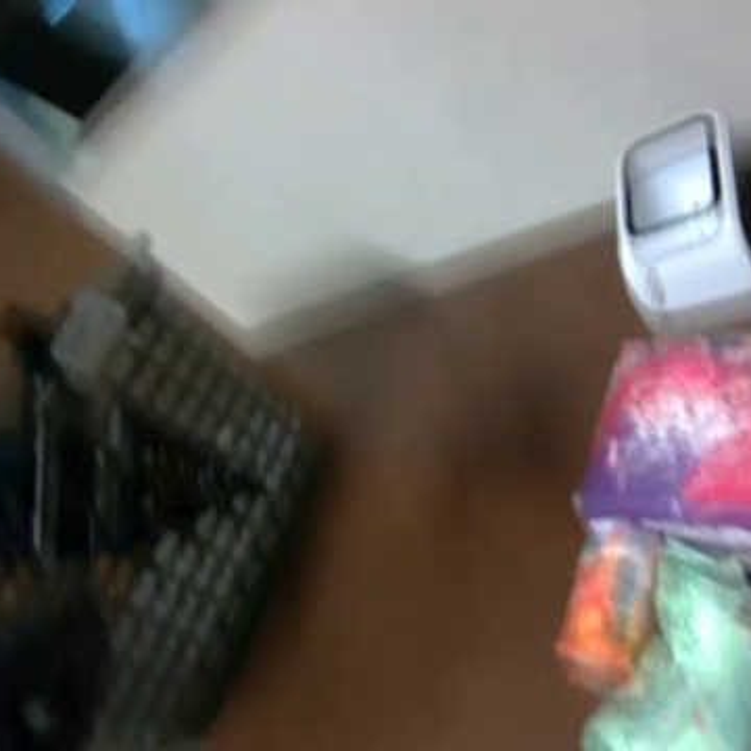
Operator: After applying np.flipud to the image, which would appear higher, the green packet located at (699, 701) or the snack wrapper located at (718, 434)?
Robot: the green packet
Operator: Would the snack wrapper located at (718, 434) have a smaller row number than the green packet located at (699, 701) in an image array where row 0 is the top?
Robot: yes
